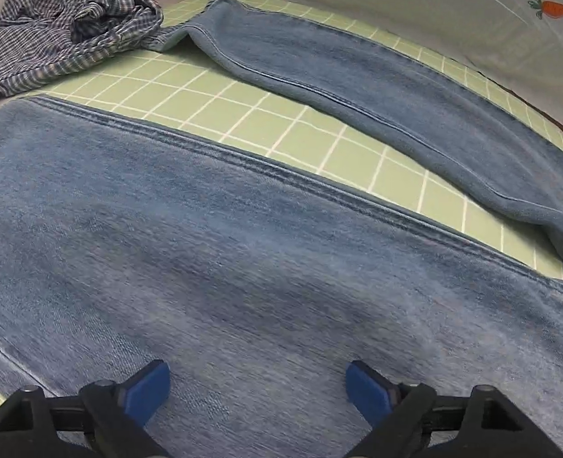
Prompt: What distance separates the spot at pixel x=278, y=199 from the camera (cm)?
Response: The depth is 21.3 cm.

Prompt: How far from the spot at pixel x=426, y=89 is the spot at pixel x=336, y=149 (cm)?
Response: Close to 18.0 cm.

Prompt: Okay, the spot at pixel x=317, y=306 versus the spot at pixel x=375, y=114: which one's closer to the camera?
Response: It looks like the spot at pixel x=317, y=306 is nearer.

